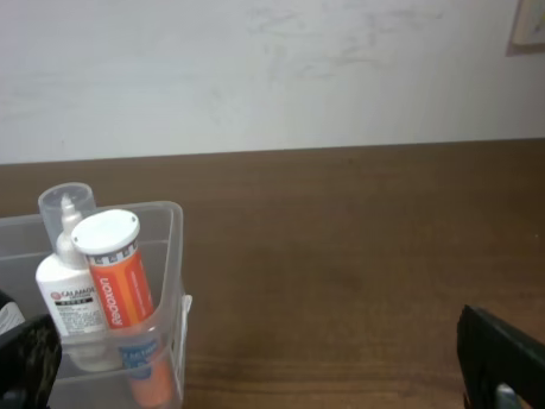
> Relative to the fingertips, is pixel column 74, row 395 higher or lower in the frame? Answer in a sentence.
In the frame, pixel column 74, row 395 appears lower than the fingertips.
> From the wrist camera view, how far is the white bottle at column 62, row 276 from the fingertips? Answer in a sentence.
Distance from the claw tips to the white bottle at column 62, row 276 is estimated at 177 mm.
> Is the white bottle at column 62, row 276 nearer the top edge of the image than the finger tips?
Yes.
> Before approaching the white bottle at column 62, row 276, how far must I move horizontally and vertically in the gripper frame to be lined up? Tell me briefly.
Move 110 mm to the left and 71 mm down.
